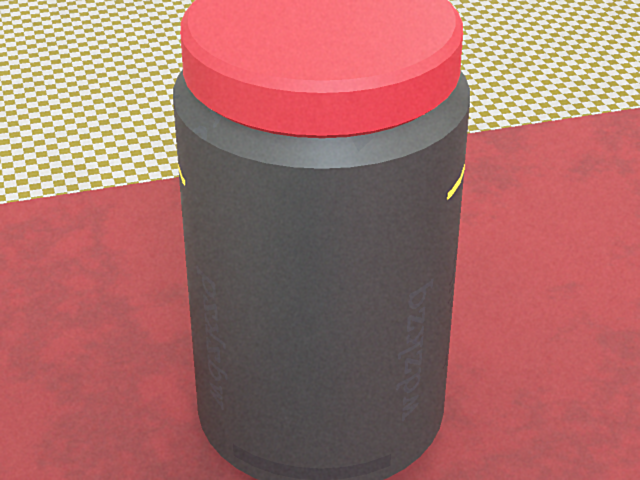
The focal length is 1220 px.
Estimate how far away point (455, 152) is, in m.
0.298
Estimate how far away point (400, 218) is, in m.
0.292
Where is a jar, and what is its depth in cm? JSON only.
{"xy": [321, 227], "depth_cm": 28.8}
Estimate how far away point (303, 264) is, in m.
0.295
